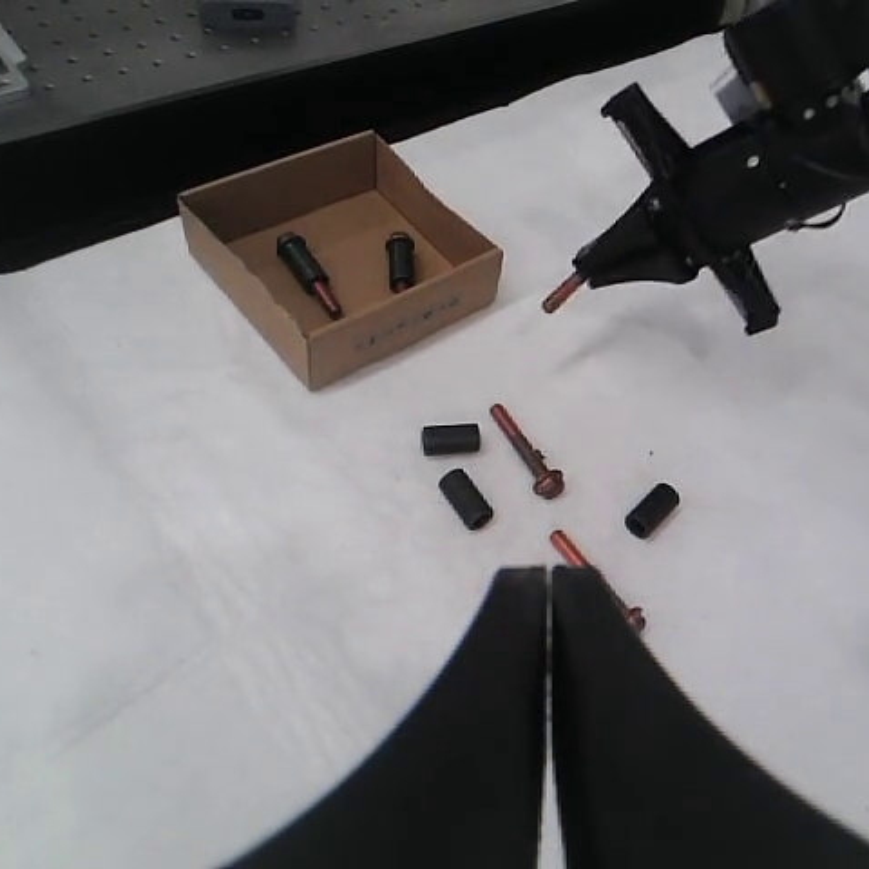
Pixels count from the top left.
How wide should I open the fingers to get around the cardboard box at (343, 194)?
15.2 centimetres
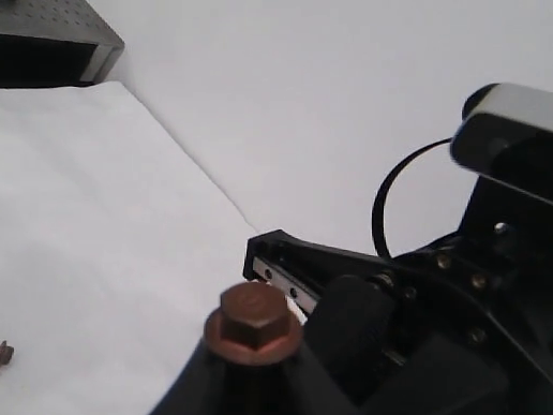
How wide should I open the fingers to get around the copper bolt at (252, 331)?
1.8 centimetres
